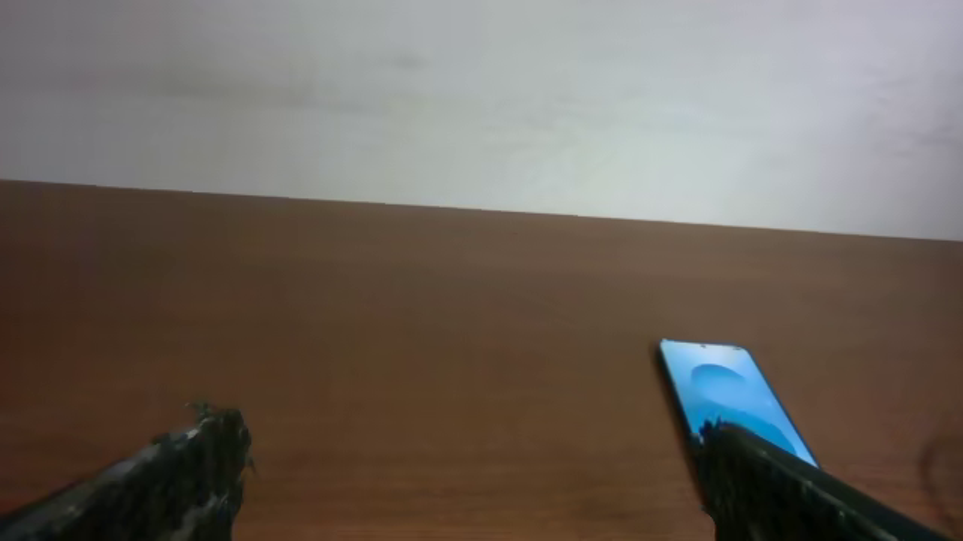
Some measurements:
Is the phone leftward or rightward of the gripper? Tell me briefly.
Should be right.
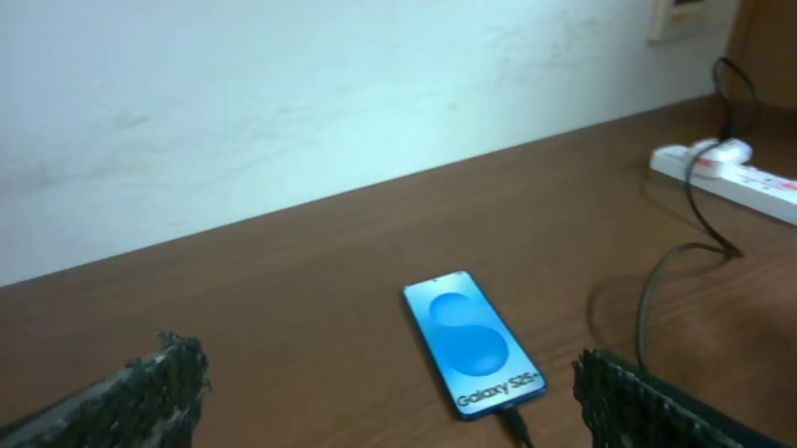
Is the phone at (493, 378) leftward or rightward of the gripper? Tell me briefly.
Should be right.
